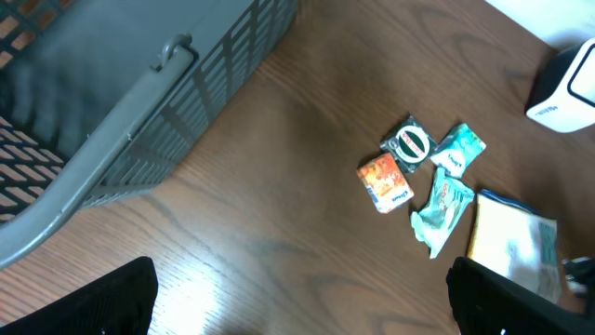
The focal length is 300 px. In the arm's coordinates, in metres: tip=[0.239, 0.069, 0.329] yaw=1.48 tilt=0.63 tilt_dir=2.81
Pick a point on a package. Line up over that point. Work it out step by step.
Package: pixel (381, 176)
Going straight down, the gripper lands at: (257, 226)
Gap right in the picture: about 0.171 m
Gap up in the picture: about 0.073 m
Picture right, in the arm's axes = (cos(yaw), sin(yaw)) = (cos(1.48), sin(1.48)) = (0.091, 0.996)
Picture up, in the arm's axes = (-sin(yaw), cos(yaw)) = (-0.996, 0.091)
Move = gap right * picture right + gap up * picture up = 0.171 * (0.091, 0.996) + 0.073 * (-0.996, 0.091) = (-0.057, 0.177) m
Target = tip + move = (0.239, 0.069) + (-0.057, 0.177) = (0.182, 0.246) m
Length of the move = sqrt((-0.057)^2 + 0.177^2) = 0.186 m
Lined up to begin with (within 0.02 m)? 0.186 >= 0.02, so no
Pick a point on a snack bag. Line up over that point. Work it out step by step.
Snack bag: pixel (461, 147)
Going straight down, the gripper lands at: (257, 226)
Gap right in the picture: about 0.298 m
Gap up in the picture: about 0.120 m
Picture right, in the arm's axes = (cos(yaw), sin(yaw)) = (cos(1.48), sin(1.48)) = (0.091, 0.996)
Picture up, in the arm's axes = (-sin(yaw), cos(yaw)) = (-0.996, 0.091)
Move = gap right * picture right + gap up * picture up = 0.298 * (0.091, 0.996) + 0.120 * (-0.996, 0.091) = (-0.092, 0.308) m
Target = tip + move = (0.239, 0.069) + (-0.092, 0.308) = (0.147, 0.377) m
Length of the move = sqrt((-0.092)^2 + 0.308^2) = 0.321 m
Lined up to begin with (within 0.02 m)? 0.321 >= 0.02, so no
